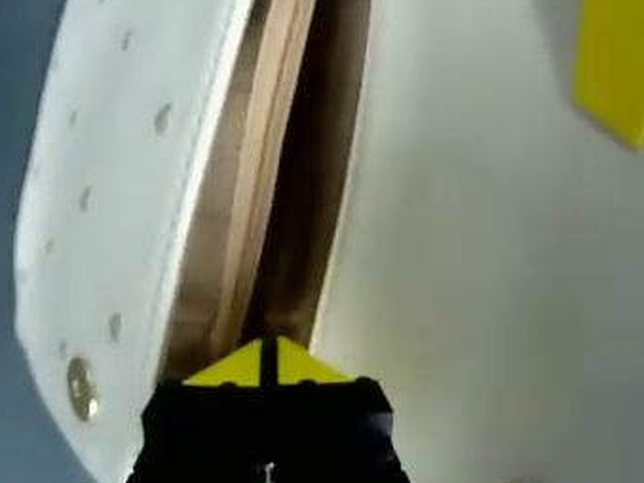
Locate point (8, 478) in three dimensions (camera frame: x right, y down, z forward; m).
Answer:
(-0.160, 0.140, 0.142)

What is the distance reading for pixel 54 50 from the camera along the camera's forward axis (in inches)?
5.22

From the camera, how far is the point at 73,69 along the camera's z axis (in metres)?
0.12

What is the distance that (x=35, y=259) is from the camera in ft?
0.43

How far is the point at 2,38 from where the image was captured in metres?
0.11

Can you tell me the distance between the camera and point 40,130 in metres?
0.13

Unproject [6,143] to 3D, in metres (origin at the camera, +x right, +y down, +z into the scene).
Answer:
(-0.132, -0.038, 0.128)

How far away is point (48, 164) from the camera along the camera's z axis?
0.13 meters

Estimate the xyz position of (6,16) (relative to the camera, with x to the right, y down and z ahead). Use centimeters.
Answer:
(-13.2, -9.3, 11.2)

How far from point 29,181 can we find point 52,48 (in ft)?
0.20

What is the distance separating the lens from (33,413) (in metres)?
0.15

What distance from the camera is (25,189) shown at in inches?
5.45

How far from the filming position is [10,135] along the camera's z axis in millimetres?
129
